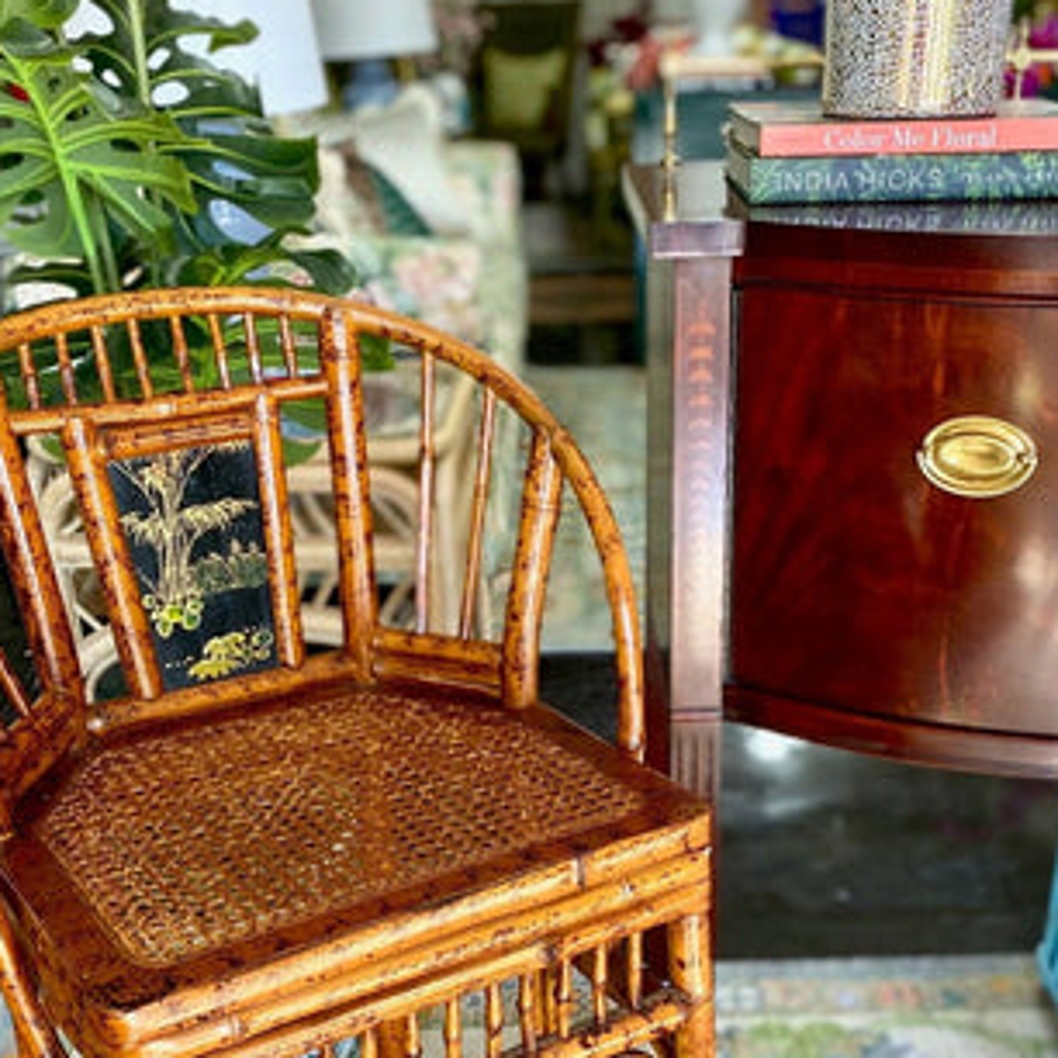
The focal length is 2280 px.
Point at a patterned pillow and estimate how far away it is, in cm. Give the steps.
Pixel: (406, 157)
Edge pixels: (368, 108), (465, 229)
Size in the image = sqrt((465 - 368)**2 + (229 - 108)**2) = 155 px
Real size ~ 29.2 cm
Distance = focal length * real size / size in the image = 2280 * 29.2 / 155 = 429.5 cm
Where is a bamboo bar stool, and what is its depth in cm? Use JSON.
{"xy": [288, 879], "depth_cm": 160.3}
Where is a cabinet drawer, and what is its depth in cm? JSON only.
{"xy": [1007, 561], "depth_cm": 175.8}
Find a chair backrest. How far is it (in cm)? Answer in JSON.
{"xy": [188, 530], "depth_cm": 185.5}
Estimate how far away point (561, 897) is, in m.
1.61
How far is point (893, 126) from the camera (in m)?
1.76
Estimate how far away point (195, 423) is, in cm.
183.3
